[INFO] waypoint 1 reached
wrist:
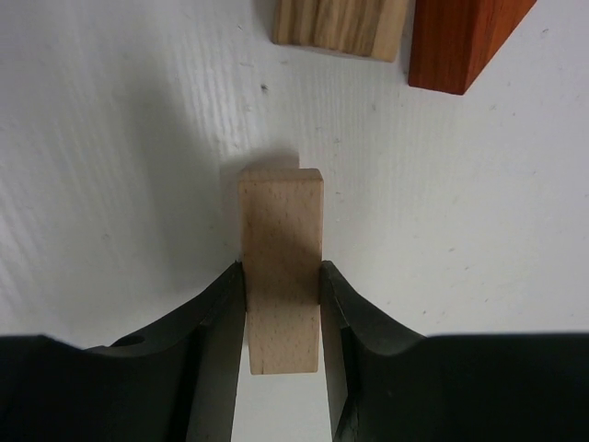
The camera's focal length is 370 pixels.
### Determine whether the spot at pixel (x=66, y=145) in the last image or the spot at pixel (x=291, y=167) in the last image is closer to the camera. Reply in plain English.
The spot at pixel (x=66, y=145) in the last image is closer to the camera.

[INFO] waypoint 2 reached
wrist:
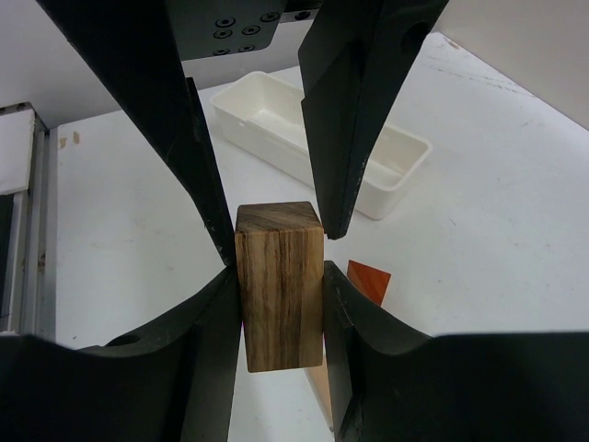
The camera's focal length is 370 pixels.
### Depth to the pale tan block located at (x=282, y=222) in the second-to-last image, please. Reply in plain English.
12.7 cm from the camera.

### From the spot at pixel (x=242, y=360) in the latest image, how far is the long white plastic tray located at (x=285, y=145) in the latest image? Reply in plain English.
About 23.7 cm apart.

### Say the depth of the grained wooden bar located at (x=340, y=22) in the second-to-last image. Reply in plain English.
Around 9.7 cm.

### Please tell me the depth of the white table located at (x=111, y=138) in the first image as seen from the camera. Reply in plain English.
It's 11.0 cm away.

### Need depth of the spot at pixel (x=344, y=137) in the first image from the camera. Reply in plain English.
About 14.7 cm from the camera.

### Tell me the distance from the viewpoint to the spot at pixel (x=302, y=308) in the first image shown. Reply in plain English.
It's 14.2 cm away.

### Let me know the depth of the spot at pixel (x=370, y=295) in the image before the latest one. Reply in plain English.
The spot at pixel (x=370, y=295) in the image before the latest one sits about 19.8 cm away.

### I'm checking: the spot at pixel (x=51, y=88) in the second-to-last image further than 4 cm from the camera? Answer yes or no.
yes

